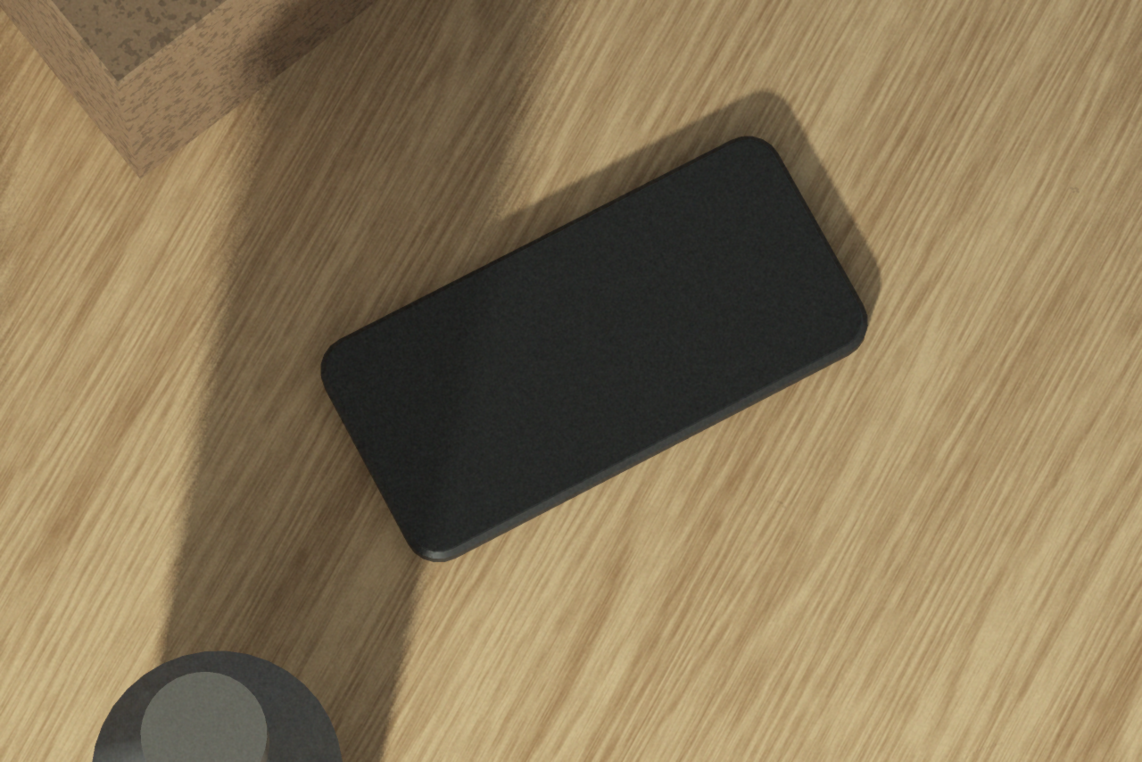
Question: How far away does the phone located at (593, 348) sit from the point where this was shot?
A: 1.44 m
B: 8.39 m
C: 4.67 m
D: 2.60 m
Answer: A

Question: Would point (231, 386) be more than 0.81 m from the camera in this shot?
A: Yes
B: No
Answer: A

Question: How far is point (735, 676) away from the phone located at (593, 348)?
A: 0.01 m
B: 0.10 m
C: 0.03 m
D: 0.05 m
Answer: B

